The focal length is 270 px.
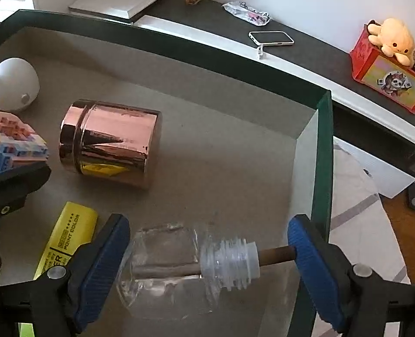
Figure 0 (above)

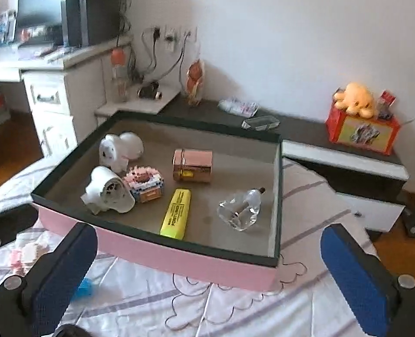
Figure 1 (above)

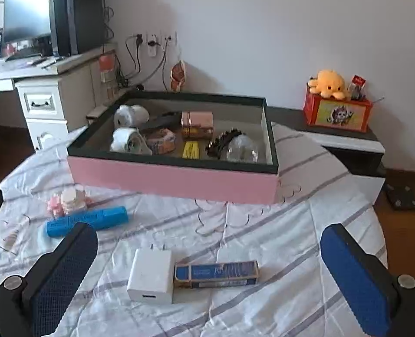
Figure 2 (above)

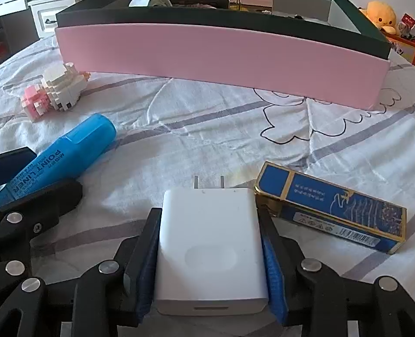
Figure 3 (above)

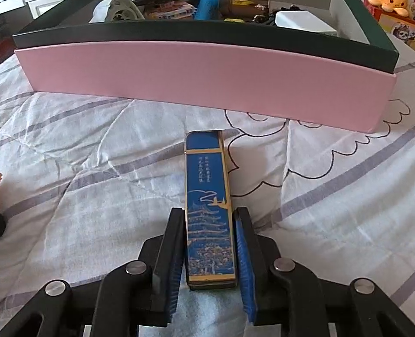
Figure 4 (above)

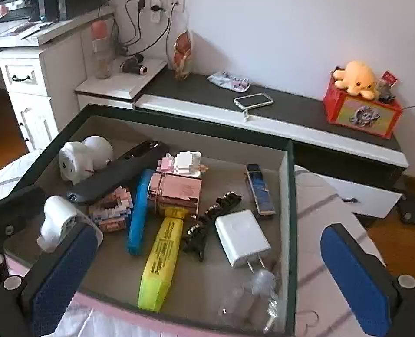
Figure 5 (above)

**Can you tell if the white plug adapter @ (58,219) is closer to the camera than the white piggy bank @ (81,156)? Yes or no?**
Yes

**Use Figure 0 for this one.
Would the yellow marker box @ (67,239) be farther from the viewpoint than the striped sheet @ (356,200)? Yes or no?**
No

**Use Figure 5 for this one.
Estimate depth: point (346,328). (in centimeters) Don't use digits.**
Twenty centimetres

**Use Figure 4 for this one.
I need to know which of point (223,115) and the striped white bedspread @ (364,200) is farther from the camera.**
Point (223,115)

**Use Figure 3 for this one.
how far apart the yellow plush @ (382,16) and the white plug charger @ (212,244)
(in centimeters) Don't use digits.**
One hundred nineteen centimetres

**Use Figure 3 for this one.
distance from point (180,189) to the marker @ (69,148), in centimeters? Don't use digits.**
Seven centimetres

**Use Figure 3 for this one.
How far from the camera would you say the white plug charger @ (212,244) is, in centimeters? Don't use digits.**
Nine centimetres

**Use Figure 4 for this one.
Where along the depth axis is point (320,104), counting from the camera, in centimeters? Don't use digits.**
Fifteen centimetres

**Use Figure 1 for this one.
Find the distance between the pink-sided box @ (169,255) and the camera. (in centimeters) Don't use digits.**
Twenty-five centimetres

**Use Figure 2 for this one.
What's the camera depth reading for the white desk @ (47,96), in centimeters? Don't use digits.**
One hundred one centimetres

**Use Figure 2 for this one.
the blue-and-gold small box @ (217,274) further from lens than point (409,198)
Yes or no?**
No

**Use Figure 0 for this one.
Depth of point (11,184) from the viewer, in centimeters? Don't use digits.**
Ten centimetres

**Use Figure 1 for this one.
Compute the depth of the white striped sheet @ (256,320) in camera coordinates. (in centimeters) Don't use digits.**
Twenty-two centimetres

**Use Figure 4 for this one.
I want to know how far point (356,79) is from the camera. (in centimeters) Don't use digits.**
Thirteen centimetres

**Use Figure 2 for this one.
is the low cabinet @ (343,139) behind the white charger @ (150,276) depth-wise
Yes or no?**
Yes

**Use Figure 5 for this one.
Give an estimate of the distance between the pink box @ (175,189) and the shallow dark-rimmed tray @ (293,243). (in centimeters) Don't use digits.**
Thirteen centimetres

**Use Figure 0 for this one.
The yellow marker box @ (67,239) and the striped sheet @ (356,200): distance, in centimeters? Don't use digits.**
Twenty centimetres

